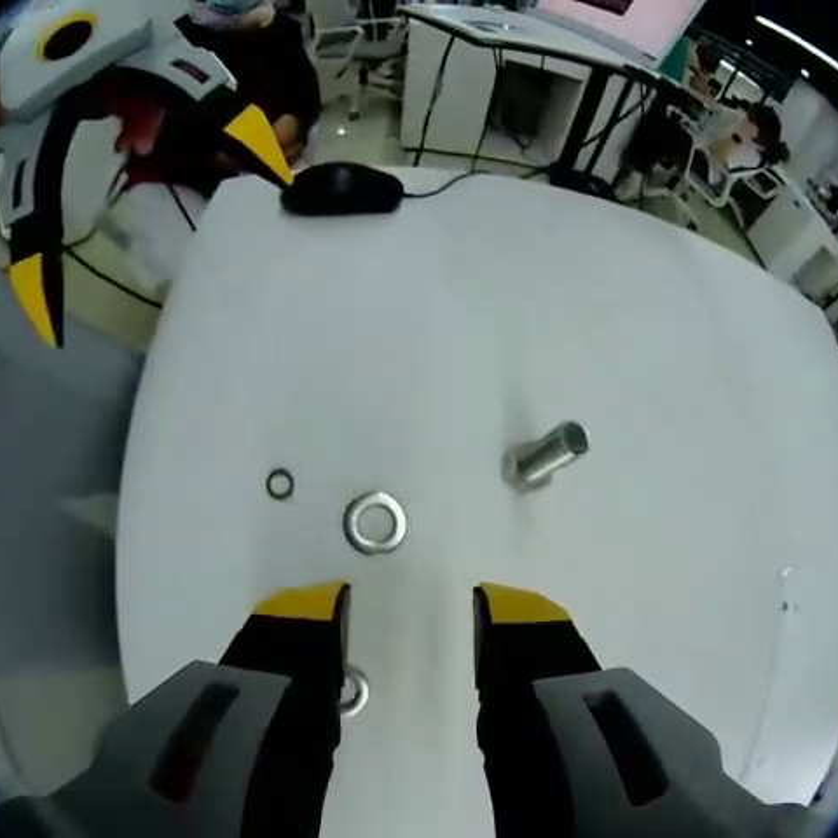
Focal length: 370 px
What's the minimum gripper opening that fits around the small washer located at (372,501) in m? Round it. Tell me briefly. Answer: Best guess: 0.04m.
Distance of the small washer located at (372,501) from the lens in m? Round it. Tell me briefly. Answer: I'd say 0.21m.
